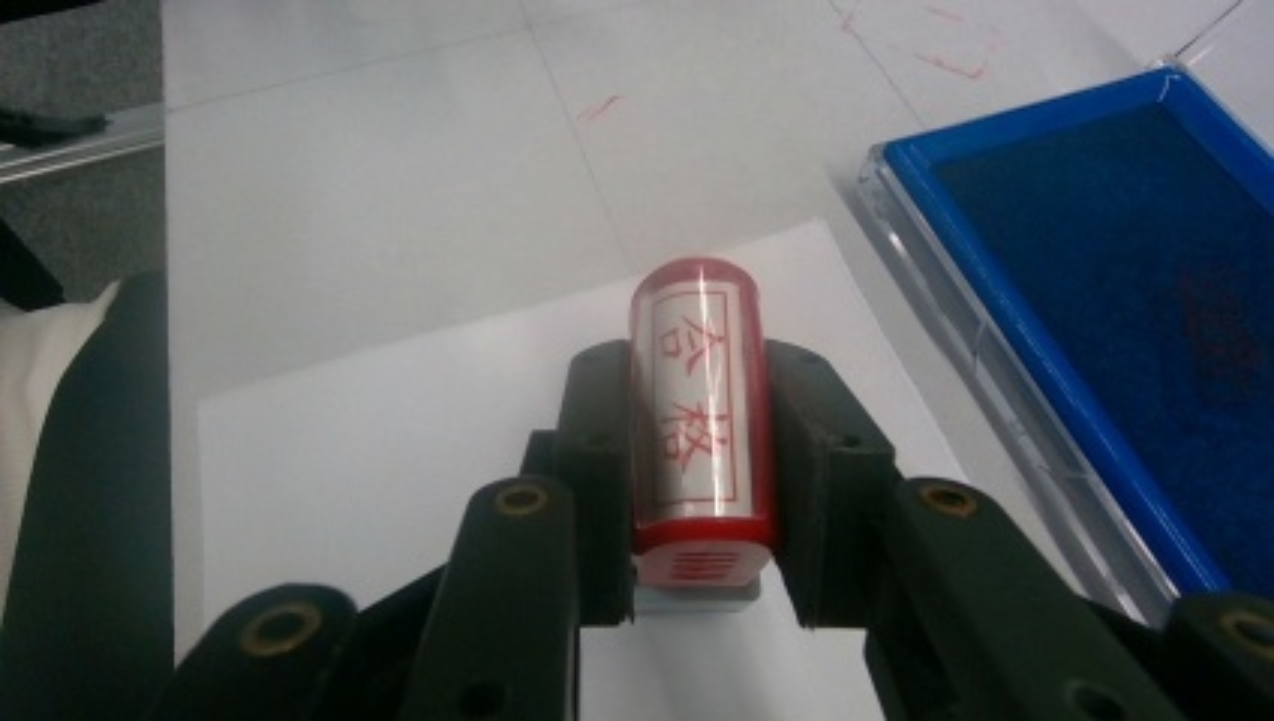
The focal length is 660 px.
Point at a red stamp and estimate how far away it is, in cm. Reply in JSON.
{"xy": [701, 413], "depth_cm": 7.9}
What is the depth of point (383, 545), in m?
0.129
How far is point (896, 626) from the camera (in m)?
0.065
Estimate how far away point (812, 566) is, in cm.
7.2
